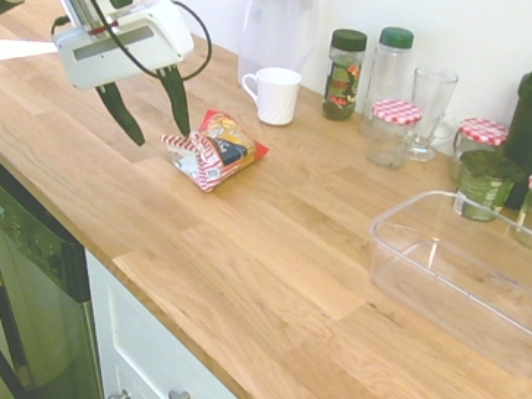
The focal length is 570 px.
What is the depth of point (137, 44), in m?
0.734
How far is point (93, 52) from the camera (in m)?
0.769
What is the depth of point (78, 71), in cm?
79.4
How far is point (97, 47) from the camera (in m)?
0.762
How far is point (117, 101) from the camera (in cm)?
81.2
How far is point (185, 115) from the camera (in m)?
0.798
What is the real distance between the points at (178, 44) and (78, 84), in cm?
18.4
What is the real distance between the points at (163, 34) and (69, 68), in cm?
17.4
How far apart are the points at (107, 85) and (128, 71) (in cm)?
5.3
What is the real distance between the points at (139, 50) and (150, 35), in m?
0.028
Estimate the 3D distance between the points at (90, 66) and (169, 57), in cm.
13.1
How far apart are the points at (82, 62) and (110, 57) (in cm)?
4.9
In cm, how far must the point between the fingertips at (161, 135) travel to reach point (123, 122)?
5.8
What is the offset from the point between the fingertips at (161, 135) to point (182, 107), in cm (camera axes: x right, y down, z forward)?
3.6, -2.9, -4.0
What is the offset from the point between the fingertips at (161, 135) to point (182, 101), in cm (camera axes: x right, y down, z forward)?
3.7, -3.7, -4.2
